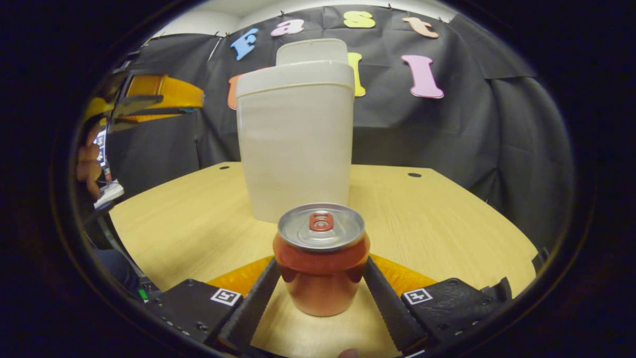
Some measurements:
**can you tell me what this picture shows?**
a fisheye view of a gripper around a red can on a wooden table, with a tall white plastic container behind it and colorful letters on a black backdrop.

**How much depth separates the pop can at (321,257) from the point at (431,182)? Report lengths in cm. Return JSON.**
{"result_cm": 39.1}

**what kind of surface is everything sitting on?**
it's a light wooden table with a black sheet hung up behind it.

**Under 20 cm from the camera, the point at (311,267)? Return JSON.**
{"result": true}

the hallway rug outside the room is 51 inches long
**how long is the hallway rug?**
51 inches

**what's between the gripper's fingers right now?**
a red drink can

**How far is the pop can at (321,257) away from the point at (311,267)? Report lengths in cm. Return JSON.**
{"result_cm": 1.0}

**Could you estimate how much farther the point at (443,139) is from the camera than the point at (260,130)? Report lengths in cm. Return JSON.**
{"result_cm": 37.0}

